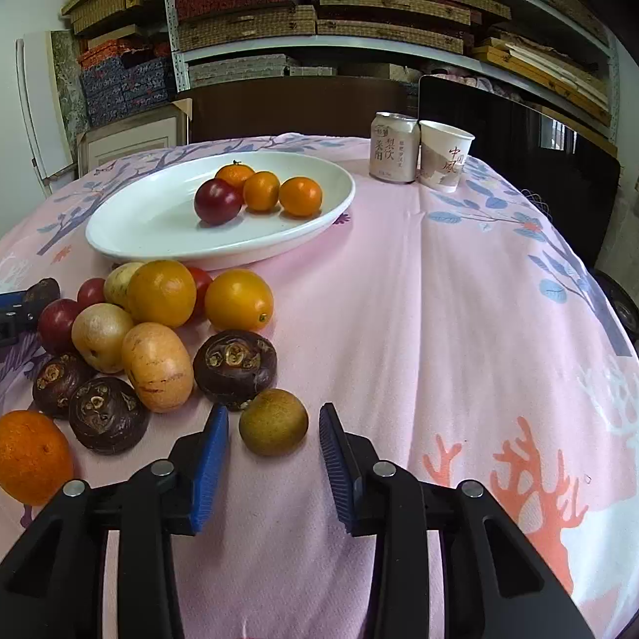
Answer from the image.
Which side edge of the image, left or right, would the loose orange at column 30, row 457 reach if pushed sideways along the longest route out?
Right

If only the left half of the picture were blacked out, would the dark red plum at column 217, row 202 be mostly blacked out too?
Yes

If x runs from the photo's left edge rightward, is the dark red plum at column 217, row 202's x minus the paper cup at column 445, row 155's x positive?
No

For someone standing behind the camera and looking the same way, is the loose orange at column 30, row 457 to their left or right?
Left

If a horizontal line sweeps up the photo from its bottom edge, which would it touch first, the small olive-brown round fruit at column 273, row 421 or the paper cup at column 445, row 155?
The small olive-brown round fruit

Which vertical line of a 3x3 composition grid lies closer to the paper cup at column 445, row 155: right or left?
Right

